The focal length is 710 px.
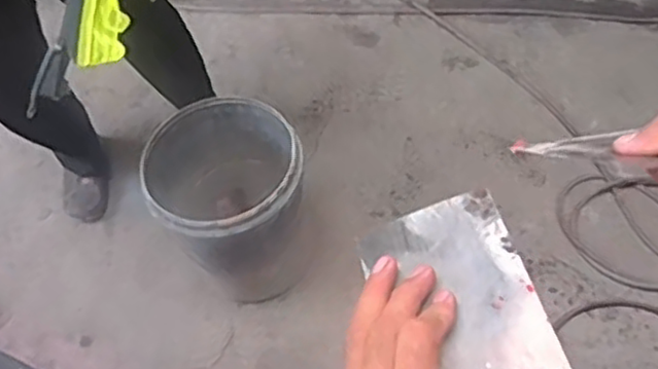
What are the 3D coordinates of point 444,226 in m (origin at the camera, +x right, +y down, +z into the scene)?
(0.077, 0.028, 0.472)

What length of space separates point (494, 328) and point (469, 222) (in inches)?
3.26

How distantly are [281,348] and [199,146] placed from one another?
451mm

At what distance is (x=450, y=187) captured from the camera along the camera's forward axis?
1623 mm

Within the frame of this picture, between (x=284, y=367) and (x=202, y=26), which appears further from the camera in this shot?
(x=202, y=26)

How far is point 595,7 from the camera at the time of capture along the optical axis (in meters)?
1.888

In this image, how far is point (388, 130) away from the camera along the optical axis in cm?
176.5

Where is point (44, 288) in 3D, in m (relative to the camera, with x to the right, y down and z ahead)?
(-0.632, 0.231, 1.623)

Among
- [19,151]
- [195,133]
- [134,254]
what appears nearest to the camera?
[195,133]

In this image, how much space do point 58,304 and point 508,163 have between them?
1063 millimetres

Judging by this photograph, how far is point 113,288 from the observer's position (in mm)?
1586

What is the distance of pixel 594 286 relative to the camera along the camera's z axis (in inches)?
56.21

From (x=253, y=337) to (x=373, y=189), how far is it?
0.431 metres

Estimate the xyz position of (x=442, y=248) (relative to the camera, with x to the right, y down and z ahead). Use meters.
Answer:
(0.074, 0.041, 0.460)

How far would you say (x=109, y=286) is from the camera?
1.589m

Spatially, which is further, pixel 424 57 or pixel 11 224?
pixel 424 57

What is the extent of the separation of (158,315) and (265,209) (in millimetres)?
442

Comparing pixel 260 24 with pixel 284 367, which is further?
pixel 260 24

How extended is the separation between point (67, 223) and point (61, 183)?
0.110m

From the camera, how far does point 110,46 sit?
0.894 m

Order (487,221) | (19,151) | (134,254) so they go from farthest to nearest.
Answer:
(19,151) > (134,254) > (487,221)

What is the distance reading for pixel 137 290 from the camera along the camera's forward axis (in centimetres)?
157.0

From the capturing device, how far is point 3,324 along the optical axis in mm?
1610
